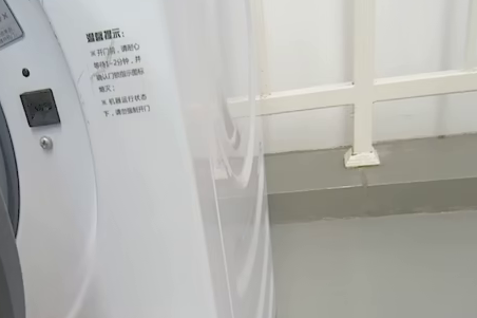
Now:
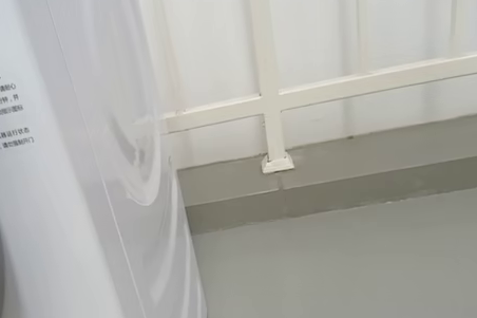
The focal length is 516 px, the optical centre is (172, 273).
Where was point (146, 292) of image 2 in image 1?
[234, 284]
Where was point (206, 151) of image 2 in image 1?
[285, 139]
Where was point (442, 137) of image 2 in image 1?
out of view
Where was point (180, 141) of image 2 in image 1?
[263, 125]
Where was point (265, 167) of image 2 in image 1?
[348, 160]
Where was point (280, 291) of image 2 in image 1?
[354, 294]
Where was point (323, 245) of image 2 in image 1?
[403, 250]
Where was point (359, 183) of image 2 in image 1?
[448, 187]
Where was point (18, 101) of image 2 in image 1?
[139, 64]
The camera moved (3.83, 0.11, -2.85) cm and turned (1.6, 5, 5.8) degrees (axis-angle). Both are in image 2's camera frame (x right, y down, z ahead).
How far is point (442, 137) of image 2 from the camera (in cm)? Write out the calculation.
In image 1: out of view, so can't triangulate
Depth ≈ 105.6 cm
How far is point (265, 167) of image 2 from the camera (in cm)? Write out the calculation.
In image 1: (348, 160)
Lens distortion: small
Corrected for the turn = (348, 160) rotated by (-1.6, -5, -5.8) degrees = (287, 163)
Shift in x = 287 − 265 = 22 px
Pixels from centre = 287 − 172 = 115 px
Depth = (focal length × move right − pixels from centre × move ahead) / shift = (516 × 3.83 − 115 × (-2.85)) / 22 = (1976.28 − (-327.75)) / 22 = 2304.03 / 22 = 104.7 cm
